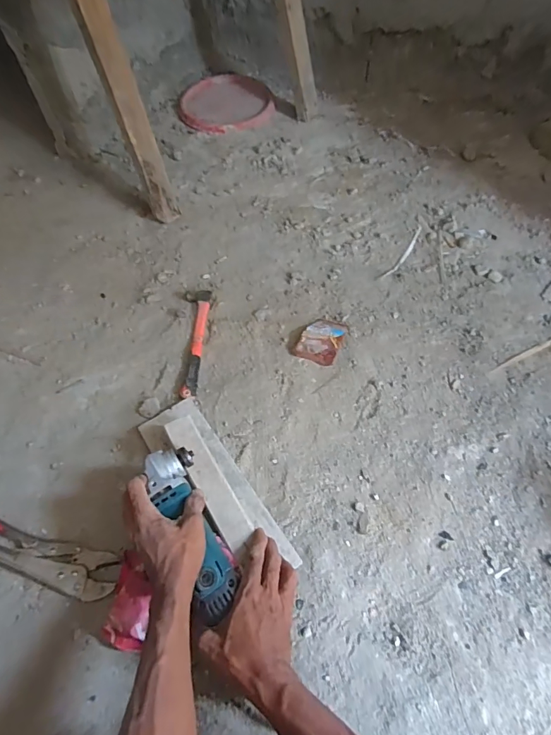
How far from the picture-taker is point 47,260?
970mm

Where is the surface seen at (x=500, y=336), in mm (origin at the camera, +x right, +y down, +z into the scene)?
(417, -58, 764)

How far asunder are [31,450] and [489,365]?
2.589 feet

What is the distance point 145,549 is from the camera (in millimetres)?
455

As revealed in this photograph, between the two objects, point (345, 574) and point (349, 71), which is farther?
point (349, 71)

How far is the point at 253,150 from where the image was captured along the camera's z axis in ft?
3.811

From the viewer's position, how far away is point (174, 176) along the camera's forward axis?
1.131 metres

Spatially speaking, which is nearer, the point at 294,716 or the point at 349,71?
the point at 294,716

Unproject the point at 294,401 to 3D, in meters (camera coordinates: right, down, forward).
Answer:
(0.033, 0.058, 0.700)

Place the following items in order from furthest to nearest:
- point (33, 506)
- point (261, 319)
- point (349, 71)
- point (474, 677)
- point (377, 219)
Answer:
point (349, 71) → point (377, 219) → point (261, 319) → point (33, 506) → point (474, 677)

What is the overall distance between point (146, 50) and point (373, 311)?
1.068 m

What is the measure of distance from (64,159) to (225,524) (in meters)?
1.155

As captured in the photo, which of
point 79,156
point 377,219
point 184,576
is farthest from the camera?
point 79,156

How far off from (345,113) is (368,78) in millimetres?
138

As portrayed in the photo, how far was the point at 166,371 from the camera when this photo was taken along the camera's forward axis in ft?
2.464

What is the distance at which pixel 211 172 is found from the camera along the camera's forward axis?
111.6 centimetres

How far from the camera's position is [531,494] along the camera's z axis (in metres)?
0.602

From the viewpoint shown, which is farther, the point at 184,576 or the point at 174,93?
the point at 174,93

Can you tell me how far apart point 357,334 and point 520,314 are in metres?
0.318

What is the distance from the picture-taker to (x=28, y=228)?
1.053m

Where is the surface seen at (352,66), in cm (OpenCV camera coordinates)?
(23.6, -92.6, 127.0)

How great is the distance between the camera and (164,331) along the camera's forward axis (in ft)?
2.640

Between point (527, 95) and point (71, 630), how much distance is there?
1.553 metres
